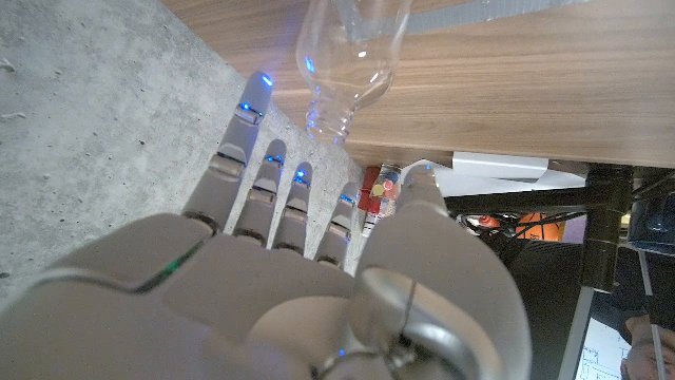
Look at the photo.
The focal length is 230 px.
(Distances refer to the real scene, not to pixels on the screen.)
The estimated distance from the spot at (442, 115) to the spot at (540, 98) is 10.6 centimetres.
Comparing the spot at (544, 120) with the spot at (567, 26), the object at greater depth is the spot at (544, 120).
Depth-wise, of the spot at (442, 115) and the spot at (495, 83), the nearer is the spot at (495, 83).
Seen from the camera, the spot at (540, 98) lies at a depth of 25.4 centimetres.
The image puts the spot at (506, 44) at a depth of 20.6 centimetres.
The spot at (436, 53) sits 23.5 centimetres from the camera.
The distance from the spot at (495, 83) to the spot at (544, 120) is 9.4 centimetres.
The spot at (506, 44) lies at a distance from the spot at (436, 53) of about 5.8 centimetres.
